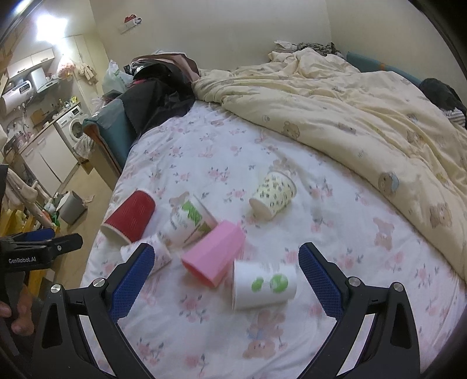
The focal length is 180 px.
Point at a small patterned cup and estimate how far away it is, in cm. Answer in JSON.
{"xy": [274, 194], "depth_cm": 29.7}
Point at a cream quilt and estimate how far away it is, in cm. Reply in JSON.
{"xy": [350, 110], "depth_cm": 40.3}
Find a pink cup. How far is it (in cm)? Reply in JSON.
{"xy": [213, 255], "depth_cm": 23.9}
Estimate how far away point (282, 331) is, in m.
0.185
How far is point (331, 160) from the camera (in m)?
0.372
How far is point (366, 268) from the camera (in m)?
0.202
